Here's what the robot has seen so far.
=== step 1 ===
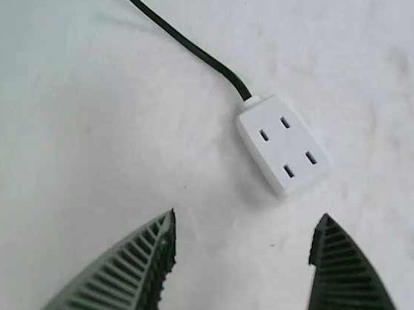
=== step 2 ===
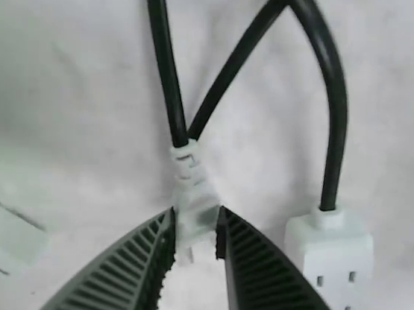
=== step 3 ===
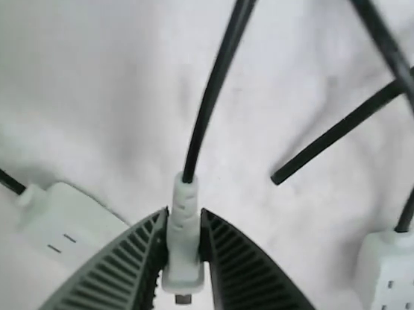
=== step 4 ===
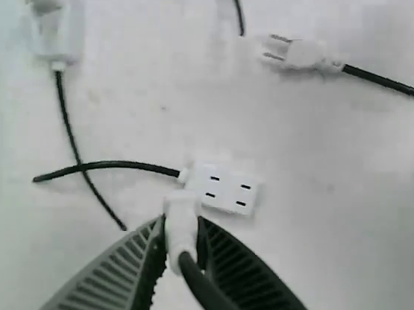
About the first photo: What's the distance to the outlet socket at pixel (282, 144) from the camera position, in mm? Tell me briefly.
About 168 mm from the camera.

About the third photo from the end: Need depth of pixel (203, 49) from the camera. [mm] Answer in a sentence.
The depth is 112 mm.

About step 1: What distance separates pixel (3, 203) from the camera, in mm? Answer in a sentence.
The camera is 207 mm from pixel (3, 203).

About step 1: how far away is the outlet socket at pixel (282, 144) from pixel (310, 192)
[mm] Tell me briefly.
Estimated: 29 mm.

